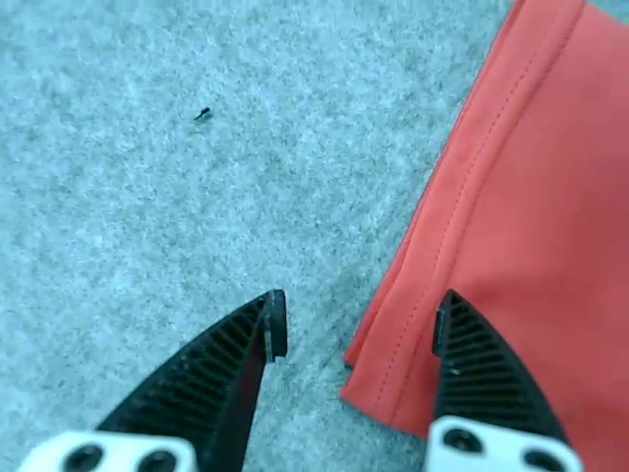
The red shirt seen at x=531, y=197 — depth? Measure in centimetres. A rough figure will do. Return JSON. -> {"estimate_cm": 15}
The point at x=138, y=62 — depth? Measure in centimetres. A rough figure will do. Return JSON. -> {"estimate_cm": 17}
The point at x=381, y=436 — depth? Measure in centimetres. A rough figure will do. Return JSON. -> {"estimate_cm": 16}
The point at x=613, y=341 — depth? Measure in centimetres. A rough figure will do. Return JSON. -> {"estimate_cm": 15}
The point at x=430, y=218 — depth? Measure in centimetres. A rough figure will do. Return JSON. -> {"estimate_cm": 16}
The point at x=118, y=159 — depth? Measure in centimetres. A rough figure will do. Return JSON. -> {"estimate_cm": 17}
